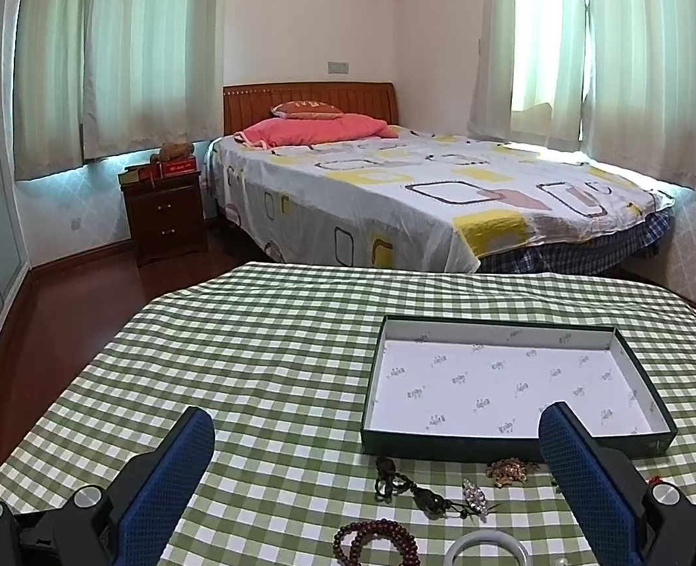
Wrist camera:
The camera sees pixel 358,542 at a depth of 27 cm.
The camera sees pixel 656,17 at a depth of 110 cm.
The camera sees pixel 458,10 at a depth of 219 cm.
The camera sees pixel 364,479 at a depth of 33 cm.
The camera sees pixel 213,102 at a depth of 221 cm.
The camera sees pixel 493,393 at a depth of 42 cm.
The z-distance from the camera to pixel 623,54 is 134 cm.
